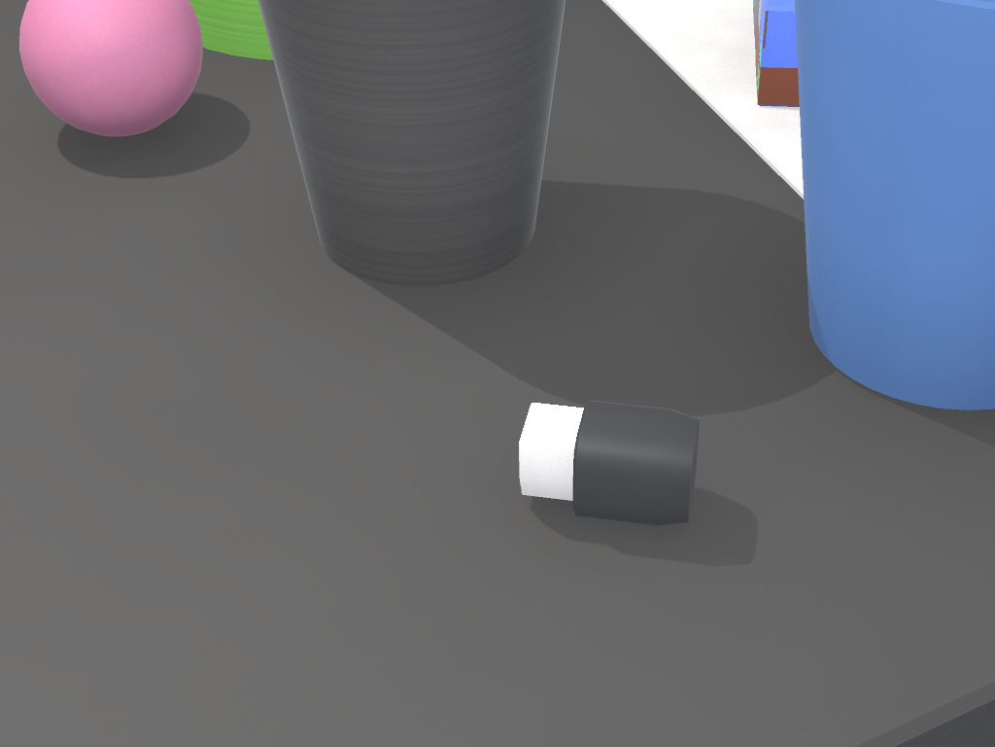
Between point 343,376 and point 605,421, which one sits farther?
point 343,376

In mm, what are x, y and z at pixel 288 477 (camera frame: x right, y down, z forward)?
(-43, 21, 320)

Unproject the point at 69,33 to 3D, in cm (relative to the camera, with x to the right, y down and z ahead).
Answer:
(-11.2, -8.9, 40.7)

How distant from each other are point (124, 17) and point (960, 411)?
235 mm

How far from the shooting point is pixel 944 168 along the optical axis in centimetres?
29.0

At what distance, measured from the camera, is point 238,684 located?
0.902ft

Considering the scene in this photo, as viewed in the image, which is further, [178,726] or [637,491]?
[637,491]

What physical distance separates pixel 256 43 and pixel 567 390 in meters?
0.19

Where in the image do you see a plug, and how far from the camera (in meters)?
(611,460), 0.294 meters

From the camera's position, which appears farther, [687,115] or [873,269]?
[687,115]

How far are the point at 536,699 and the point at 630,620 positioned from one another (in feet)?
0.08

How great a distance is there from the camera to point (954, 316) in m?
0.31

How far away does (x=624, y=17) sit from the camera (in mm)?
495

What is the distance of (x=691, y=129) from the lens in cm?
43.7

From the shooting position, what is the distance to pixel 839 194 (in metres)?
0.31

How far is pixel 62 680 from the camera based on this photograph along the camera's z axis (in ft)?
0.91

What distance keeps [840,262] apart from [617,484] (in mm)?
71

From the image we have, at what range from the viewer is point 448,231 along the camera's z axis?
365 mm
